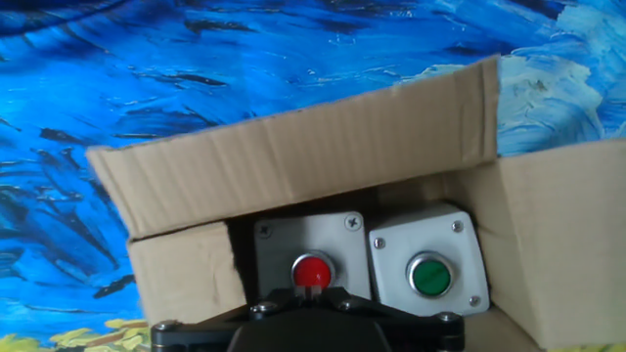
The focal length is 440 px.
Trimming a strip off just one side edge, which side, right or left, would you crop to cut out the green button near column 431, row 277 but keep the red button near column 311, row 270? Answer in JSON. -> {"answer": "right"}
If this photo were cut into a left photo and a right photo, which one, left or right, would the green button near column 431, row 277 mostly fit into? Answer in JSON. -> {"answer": "right"}
